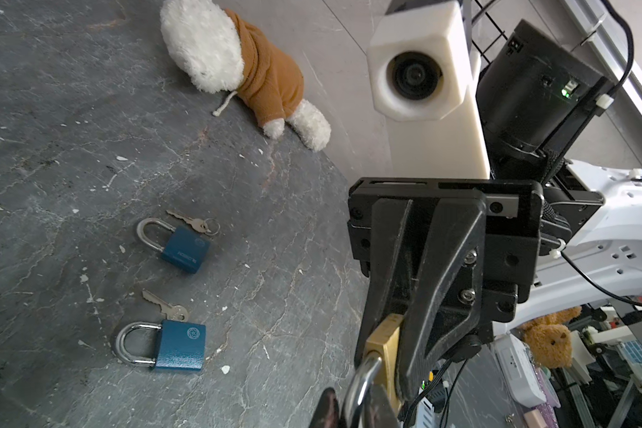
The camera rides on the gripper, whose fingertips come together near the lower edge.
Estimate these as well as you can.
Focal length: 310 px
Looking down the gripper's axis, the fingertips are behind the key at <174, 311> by 15 centimetres.
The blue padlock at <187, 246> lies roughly 26 centimetres from the fingertips.
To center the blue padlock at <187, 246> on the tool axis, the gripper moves 16 centimetres left and 6 centimetres down.
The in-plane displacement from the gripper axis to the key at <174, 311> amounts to 16 centimetres left and 9 centimetres down.
